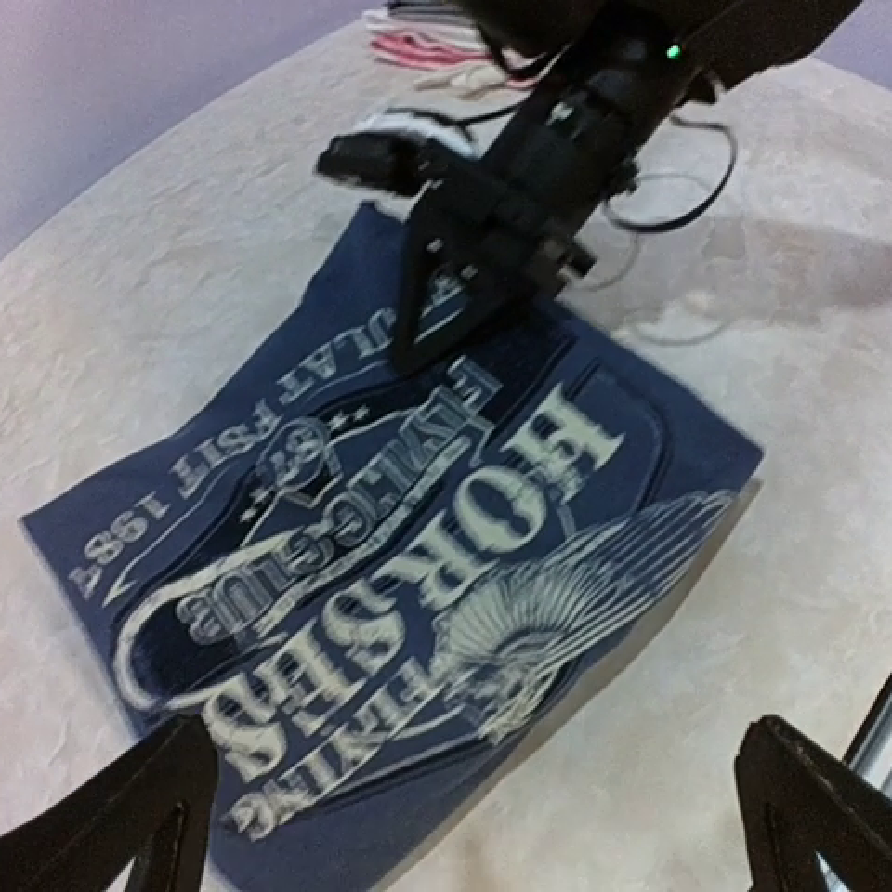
**How far does the navy cloth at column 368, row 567 lie from the point of view of this shot in inches?**
10.4

**Find the left/right offset of the navy cloth relative to the tips of the gripper. [inches] Positive means right.**
-1.8

